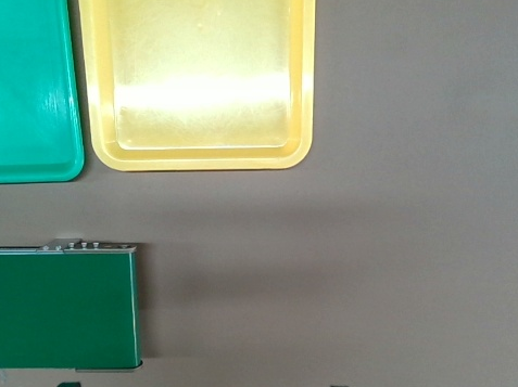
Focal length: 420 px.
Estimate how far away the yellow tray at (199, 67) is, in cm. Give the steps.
Real span ≈ 26.4 cm
Edge pixels: (86, 76), (312, 76)
Apparent span = 312 - 86 = 226 px
Distance from the camera = focal length * real span / apparent span = 420 * 26.4 / 226 = 49.1 cm
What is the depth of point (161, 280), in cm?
56.7
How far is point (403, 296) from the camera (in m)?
0.577
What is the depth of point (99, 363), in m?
0.522
